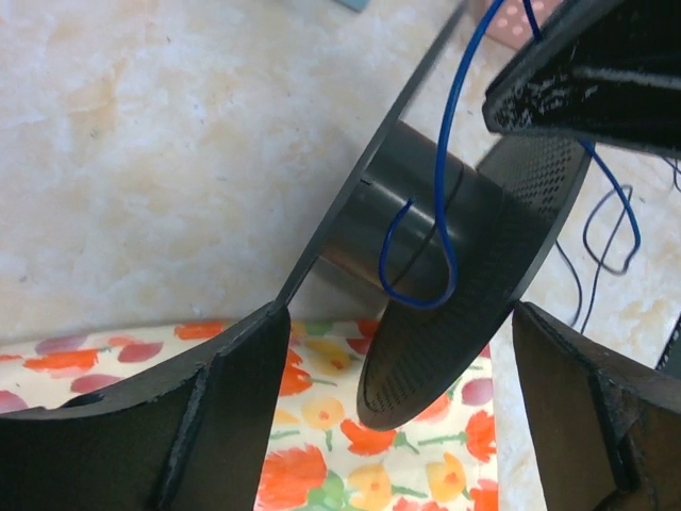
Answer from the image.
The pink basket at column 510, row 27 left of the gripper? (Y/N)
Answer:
N
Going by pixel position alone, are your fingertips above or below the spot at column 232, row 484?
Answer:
above
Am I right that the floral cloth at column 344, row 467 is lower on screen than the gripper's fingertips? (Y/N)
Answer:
Y
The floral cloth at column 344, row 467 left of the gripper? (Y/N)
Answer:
Y
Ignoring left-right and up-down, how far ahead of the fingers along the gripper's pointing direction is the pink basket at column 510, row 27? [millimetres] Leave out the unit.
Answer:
324
